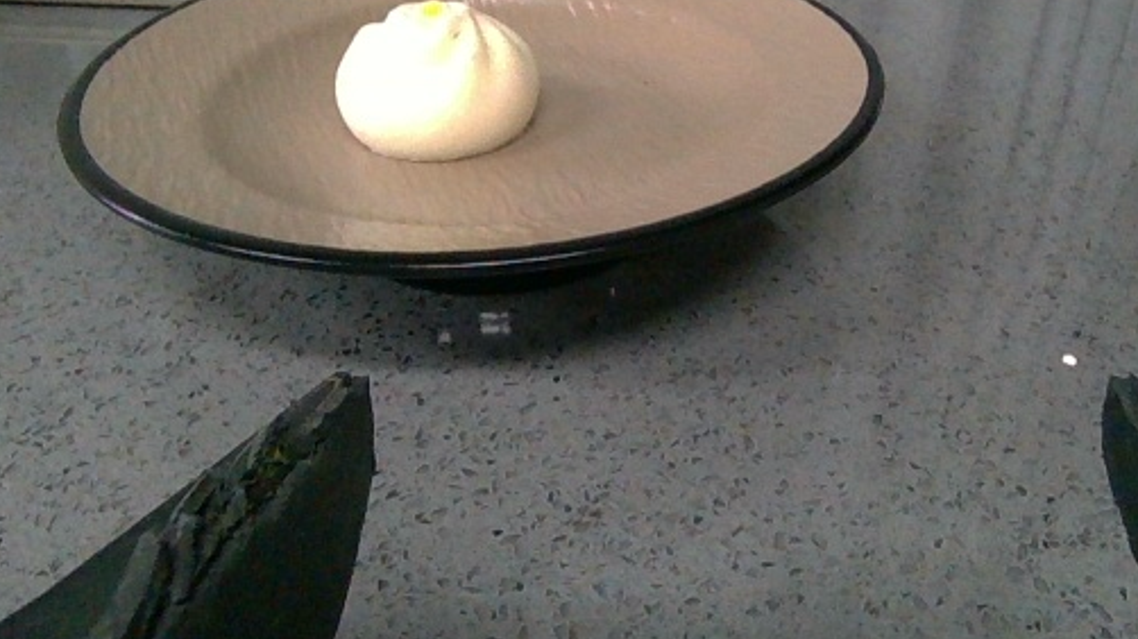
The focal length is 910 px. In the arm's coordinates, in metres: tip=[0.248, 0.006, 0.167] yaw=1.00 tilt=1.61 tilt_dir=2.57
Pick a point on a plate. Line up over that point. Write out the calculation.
Plate: at (703, 91)
Where the gripper would land: below the image
Offset right in the image ≈ 0.011 m
Offset up in the image ≈ 0.195 m
Image right, in the arm's axes = (cos(yaw), sin(yaw)) = (cos(1.00), sin(1.00)) = (0.540, 0.841)
Image up, in the arm's axes = (-sin(yaw), cos(yaw)) = (-0.841, 0.540)
Move = offset right × image right + offset up × image up = 0.011 × (0.540, 0.841) + 0.195 × (-0.841, 0.540) = (-0.158, 0.115) m
New position = tip + move = (0.248, 0.006) + (-0.158, 0.115) = (0.090, 0.121) m
Distance to move = √((-0.158)² + 0.115²) = 0.195 m
Lined up already (within 0.02 m)? 0.195 ≥ 0.02, so no
